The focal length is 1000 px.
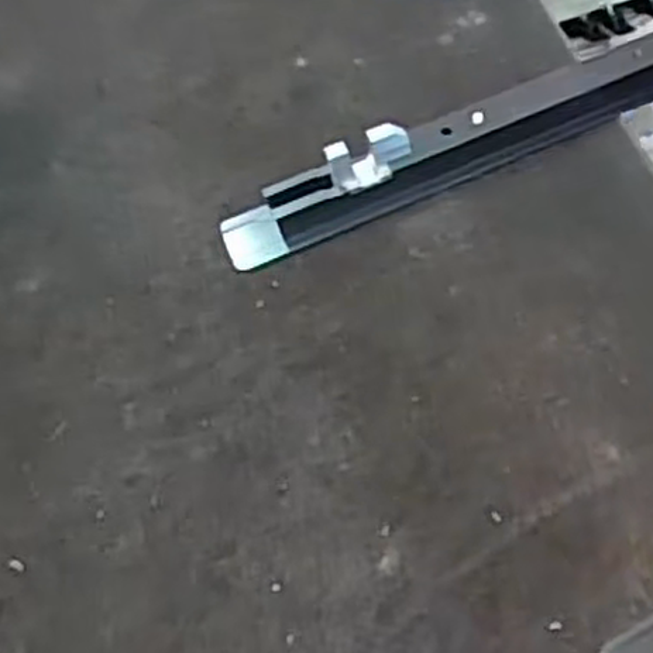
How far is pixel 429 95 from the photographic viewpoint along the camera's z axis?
15.00 inches

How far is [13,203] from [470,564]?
8.74 inches

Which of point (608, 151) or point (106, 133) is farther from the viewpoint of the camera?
point (106, 133)

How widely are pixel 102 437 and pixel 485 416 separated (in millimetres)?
121

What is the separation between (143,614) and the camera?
0.988ft

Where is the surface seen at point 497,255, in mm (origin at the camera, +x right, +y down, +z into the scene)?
(59, -24, 341)

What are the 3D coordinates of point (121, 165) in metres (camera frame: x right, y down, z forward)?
(-0.078, -0.063, 0.392)

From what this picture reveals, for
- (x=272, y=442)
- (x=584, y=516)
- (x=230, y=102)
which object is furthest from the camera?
(x=230, y=102)

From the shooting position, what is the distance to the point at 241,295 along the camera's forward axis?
349 millimetres

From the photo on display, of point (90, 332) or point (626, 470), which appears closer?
point (626, 470)

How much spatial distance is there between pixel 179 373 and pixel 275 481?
2.10 inches

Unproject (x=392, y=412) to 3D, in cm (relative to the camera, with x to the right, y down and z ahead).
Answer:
(2.1, 2.6, 31.7)

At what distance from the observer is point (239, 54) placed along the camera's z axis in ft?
1.330

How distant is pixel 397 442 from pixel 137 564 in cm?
8.2

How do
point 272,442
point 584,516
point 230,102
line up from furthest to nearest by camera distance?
point 230,102 > point 272,442 > point 584,516

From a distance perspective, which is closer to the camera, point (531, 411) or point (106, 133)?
point (531, 411)

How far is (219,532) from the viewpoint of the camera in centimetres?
30.8

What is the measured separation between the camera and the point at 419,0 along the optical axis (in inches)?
16.03

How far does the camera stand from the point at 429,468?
12.03 inches

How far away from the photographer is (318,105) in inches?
15.33

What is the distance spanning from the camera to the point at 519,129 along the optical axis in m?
0.349

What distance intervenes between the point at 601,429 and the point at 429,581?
0.067m

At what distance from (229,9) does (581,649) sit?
0.288m
